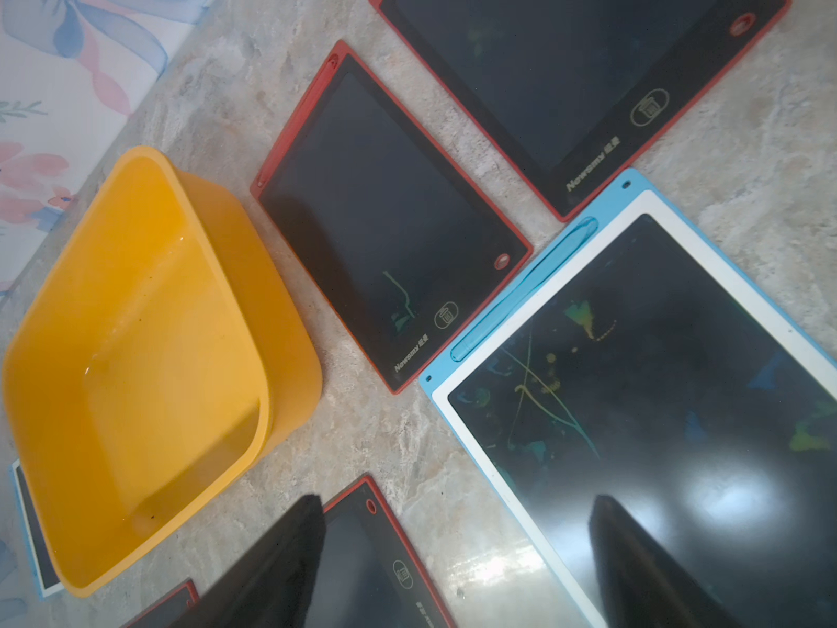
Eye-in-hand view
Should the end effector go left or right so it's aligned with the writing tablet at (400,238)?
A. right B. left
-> B
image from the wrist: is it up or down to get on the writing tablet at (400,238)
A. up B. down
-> A
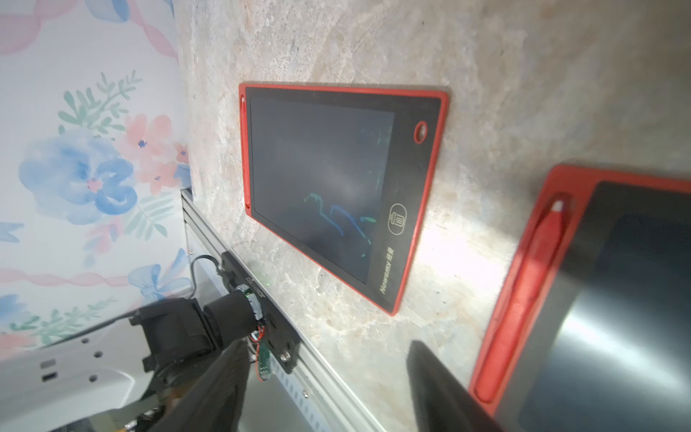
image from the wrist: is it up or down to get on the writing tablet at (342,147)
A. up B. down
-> A
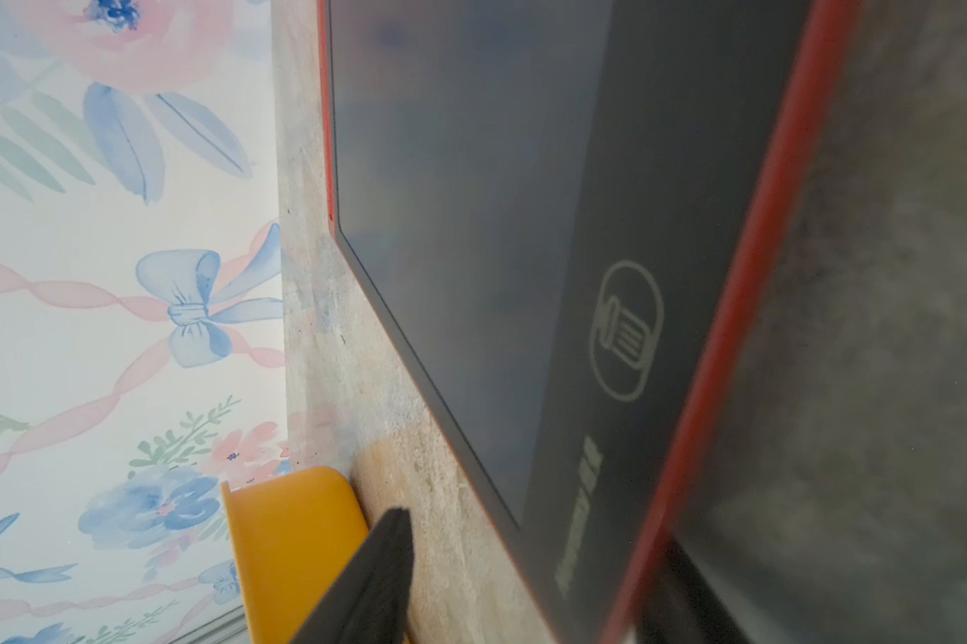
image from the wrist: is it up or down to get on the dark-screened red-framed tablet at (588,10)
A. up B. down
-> A
